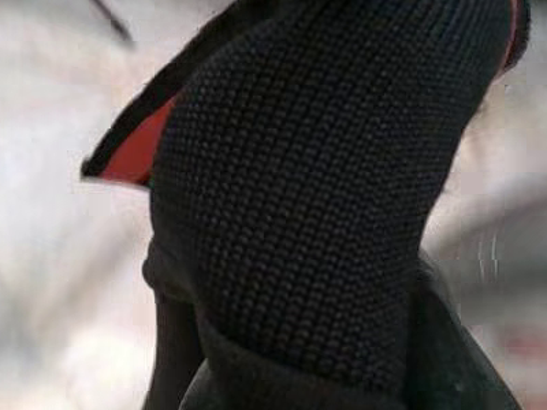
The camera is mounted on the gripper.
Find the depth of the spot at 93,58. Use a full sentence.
Measured from the camera, the spot at 93,58 is 111.9 centimeters away.
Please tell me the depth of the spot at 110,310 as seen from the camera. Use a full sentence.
The spot at 110,310 is at a depth of 87.2 centimeters.
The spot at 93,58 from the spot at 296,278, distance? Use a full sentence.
The Euclidean distance from the spot at 93,58 to the spot at 296,278 measures 116.0 centimeters.
